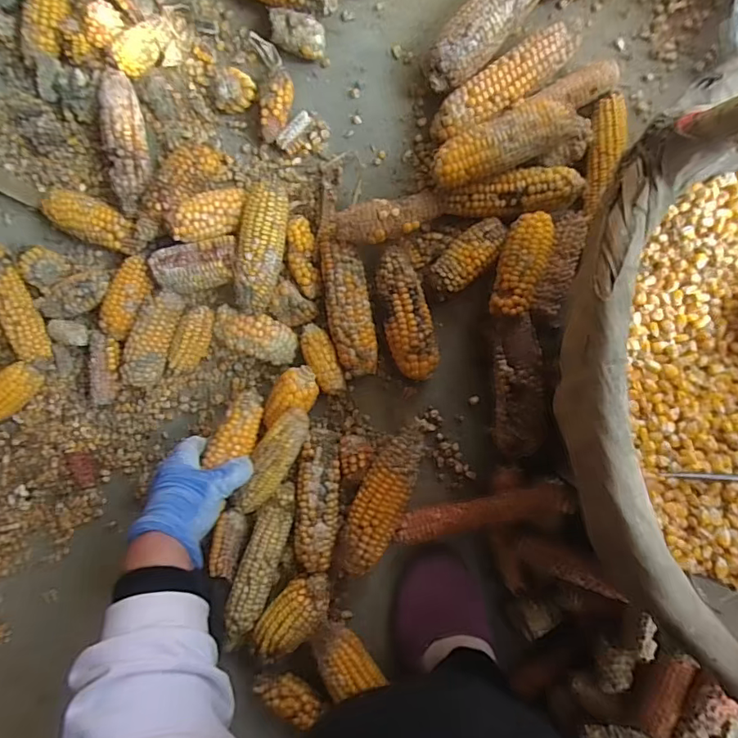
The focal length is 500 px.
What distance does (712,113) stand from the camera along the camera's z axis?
25.8 centimetres

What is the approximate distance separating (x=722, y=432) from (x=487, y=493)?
0.712 feet

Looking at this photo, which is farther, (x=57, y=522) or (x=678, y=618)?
(x=57, y=522)

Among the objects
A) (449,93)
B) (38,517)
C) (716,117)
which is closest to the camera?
(716,117)

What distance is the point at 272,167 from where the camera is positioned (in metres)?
0.553

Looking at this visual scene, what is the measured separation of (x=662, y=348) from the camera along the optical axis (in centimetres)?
43.7

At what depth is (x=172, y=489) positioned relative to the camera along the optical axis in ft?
1.418

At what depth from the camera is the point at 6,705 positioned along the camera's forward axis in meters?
0.888

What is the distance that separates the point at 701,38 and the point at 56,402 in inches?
31.72

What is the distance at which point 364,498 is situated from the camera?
503 millimetres

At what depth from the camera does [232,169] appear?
1.830ft

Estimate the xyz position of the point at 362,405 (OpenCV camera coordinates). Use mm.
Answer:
(-8, 40, 547)

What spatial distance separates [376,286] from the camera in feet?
1.683

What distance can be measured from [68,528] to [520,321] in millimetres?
578

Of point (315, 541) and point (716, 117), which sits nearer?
point (716, 117)

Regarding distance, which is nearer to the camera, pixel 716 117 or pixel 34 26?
pixel 716 117

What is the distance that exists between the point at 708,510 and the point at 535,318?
220 millimetres

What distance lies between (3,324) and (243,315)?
0.274m

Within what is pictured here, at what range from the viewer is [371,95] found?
54.0cm

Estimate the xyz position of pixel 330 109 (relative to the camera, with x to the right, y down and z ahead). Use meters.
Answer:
(-0.042, -0.283, 0.548)

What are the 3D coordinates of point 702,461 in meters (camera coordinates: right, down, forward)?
(0.278, 0.077, 0.420)

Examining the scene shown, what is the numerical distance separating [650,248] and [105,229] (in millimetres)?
542

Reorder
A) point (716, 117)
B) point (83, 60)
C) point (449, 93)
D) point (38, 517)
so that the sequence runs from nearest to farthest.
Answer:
point (716, 117) < point (449, 93) < point (83, 60) < point (38, 517)
